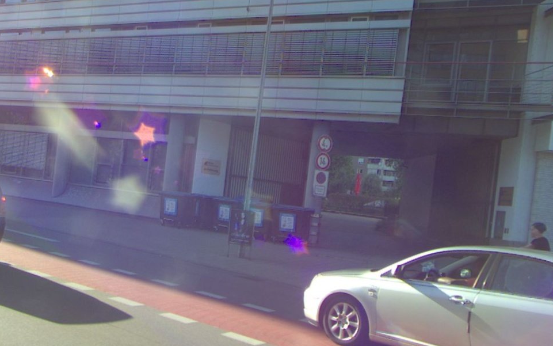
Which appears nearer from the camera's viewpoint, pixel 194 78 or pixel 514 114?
pixel 514 114

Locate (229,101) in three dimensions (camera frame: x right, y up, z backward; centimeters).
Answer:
(-178, 258, -2130)

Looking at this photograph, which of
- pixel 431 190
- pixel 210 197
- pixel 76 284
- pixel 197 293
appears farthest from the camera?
pixel 431 190

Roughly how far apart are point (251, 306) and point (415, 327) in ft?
10.0

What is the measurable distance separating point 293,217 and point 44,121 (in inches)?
559

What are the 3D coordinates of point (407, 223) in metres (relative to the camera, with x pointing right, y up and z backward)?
(6.51, -2.50, -29.92)

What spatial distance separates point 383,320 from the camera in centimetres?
686

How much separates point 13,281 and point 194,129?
623 inches

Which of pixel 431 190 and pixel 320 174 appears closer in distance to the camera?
pixel 320 174

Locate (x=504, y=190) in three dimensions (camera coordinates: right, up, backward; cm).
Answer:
(741, -59, -2001)

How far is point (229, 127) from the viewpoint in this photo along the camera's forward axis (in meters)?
24.3

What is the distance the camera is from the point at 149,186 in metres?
23.8

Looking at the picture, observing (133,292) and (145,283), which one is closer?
(133,292)

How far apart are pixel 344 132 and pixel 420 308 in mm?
16527

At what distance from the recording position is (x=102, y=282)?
29.5ft

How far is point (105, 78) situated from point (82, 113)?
115 inches

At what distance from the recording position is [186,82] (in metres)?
22.1

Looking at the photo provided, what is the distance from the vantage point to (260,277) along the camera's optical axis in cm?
1280

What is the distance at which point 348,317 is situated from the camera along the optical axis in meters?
7.13

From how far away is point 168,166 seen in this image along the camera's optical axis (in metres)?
22.6

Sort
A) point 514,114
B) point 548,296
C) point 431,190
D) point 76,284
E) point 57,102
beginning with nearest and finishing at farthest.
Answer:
1. point 548,296
2. point 76,284
3. point 514,114
4. point 57,102
5. point 431,190

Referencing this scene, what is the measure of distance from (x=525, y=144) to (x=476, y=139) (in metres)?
2.11

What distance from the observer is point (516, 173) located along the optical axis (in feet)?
63.8
